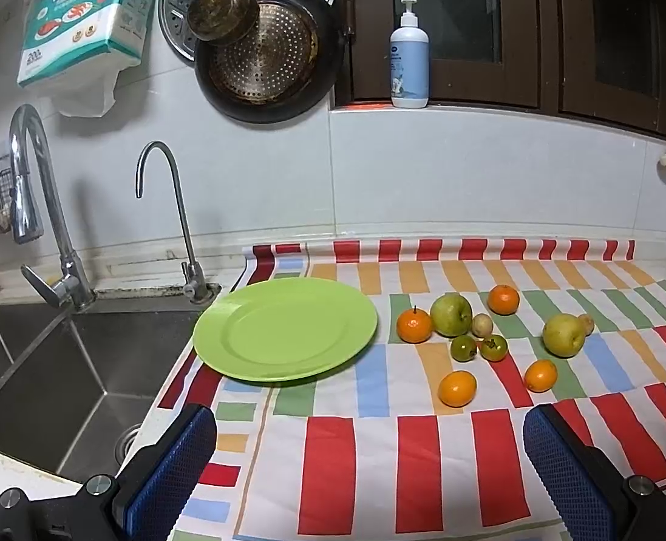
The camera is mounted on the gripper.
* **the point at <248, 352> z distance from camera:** 40.3 centimeters.
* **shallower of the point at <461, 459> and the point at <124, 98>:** The point at <461, 459>.
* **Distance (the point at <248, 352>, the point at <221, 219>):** 30.2 centimeters.
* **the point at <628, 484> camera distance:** 5.3 centimeters.
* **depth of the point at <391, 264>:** 59.8 centimeters.
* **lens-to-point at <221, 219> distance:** 62.5 centimeters.
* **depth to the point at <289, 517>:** 22.6 centimeters.
